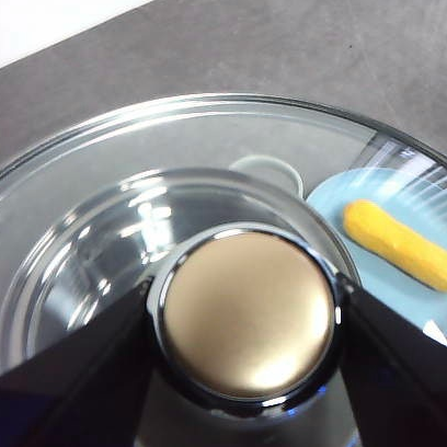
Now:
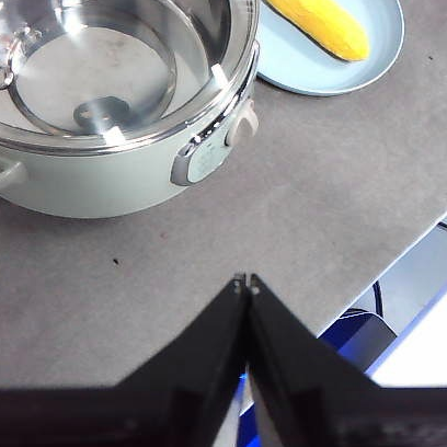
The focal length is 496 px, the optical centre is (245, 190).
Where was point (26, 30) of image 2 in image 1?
hidden
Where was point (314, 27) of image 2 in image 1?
[406, 263]
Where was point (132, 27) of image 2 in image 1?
hidden
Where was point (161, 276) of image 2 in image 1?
out of view
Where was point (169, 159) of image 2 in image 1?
out of view
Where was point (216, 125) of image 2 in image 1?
hidden
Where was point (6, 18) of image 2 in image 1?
hidden
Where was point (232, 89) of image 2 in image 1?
hidden
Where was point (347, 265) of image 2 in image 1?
out of view
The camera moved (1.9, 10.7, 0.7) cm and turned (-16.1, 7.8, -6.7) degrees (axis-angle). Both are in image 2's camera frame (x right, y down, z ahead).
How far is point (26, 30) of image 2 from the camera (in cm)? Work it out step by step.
Match in image 1: hidden, so can't triangulate
Depth ≈ 41.1 cm
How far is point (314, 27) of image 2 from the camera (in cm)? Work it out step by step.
Match in image 1: (406, 263)
Lens distortion: small
With the camera's turn undone = (406, 263) rotated by (16.1, -7.8, 6.7) degrees = (332, 136)
Parallax in y = 136 - 27 = 109 px
Pixels from centre = 136 - 190 = -54 px
Depth = (focal length × move down - pixels from centre × move ahead) / parallax = (496 × 10.7 - (-54) × 0.7) / 109 = (5307.2 - (-37.8)) / 109 = 5345 / 109 = 49.0 cm
